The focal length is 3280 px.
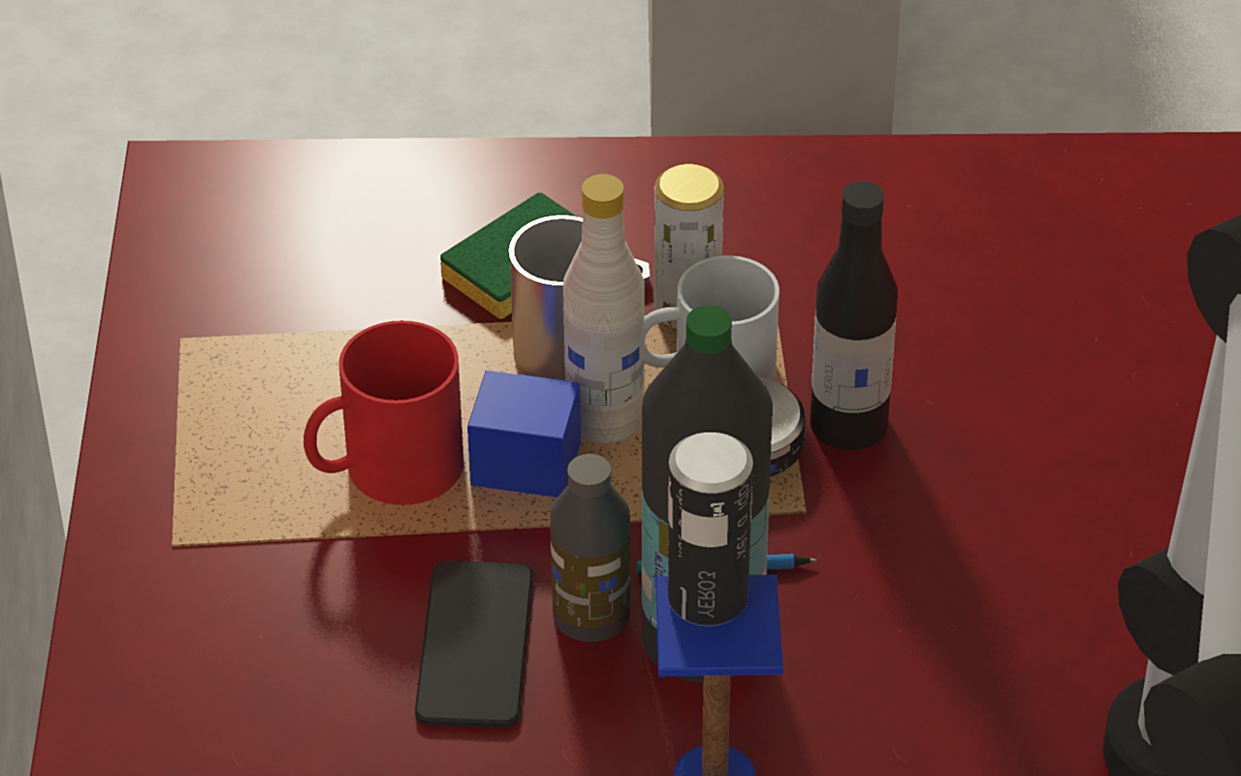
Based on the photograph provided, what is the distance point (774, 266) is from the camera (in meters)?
2.650

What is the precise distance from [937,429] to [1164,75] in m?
1.744

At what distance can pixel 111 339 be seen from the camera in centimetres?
259.1

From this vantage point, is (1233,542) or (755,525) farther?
(755,525)

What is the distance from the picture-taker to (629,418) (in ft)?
8.182

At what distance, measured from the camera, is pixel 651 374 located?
2.557 metres

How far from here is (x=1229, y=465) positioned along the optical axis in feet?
6.112

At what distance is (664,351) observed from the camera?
8.450 ft

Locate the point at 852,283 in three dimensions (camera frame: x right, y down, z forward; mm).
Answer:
(169, -76, 2393)

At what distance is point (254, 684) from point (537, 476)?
27.1 centimetres

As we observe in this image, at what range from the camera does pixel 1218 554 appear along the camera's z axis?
6.036 feet

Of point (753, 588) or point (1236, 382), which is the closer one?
point (1236, 382)

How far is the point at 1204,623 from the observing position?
1.831 m

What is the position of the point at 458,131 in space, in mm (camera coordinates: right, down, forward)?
(-202, -318, 4074)

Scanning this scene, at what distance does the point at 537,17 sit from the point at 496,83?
14.3 cm

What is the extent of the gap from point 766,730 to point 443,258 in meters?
0.529

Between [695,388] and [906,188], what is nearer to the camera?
[695,388]
